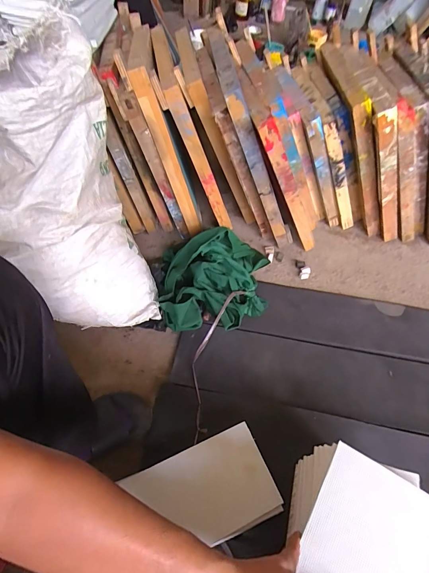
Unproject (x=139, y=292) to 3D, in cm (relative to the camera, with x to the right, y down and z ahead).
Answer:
(-18.4, 1.4, 77.9)

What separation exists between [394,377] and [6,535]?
2.563 ft

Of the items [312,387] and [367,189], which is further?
[367,189]

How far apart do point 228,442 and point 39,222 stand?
552 mm

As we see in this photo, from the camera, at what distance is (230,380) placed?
740 millimetres

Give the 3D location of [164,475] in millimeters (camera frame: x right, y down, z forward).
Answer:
(-94, 356, 599)

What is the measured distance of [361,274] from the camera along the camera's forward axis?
958mm

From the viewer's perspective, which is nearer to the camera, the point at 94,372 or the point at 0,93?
the point at 0,93

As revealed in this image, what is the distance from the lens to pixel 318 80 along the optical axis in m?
0.887

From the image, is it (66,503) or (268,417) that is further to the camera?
(268,417)

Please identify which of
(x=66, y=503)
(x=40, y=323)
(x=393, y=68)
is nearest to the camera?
(x=66, y=503)

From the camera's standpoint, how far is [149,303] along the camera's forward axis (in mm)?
800

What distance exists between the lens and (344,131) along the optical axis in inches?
32.31

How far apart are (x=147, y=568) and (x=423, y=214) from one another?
1.088 meters

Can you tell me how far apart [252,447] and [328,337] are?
0.353 metres

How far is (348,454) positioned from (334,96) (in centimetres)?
84.2

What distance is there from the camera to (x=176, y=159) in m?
0.789

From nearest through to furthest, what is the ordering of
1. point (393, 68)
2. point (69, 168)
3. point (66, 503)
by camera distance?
point (66, 503) → point (69, 168) → point (393, 68)

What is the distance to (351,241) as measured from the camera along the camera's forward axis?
1.039 metres

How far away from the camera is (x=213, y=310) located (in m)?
0.793

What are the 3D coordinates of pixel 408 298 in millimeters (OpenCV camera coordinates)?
(555, 34, 905)

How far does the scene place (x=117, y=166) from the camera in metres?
0.821

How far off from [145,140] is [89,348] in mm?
511
